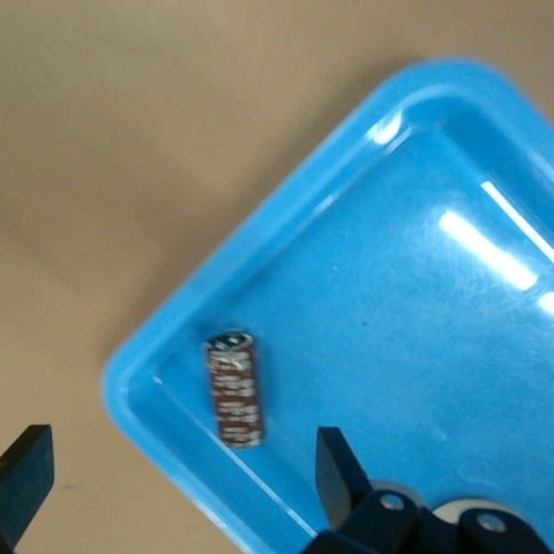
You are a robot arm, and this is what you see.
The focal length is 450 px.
[request] How far is it, along the gripper's heading, from the fingertips to the capacitor at (x=234, y=387) (centimeters)? Format: JSON
[reply] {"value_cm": 8.3}
[request] What side-to-side motion aligns the claw with the capacitor at (x=234, y=387) (centimeters)? Format: JSON Positive means right.
[reply] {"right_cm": 2.2}
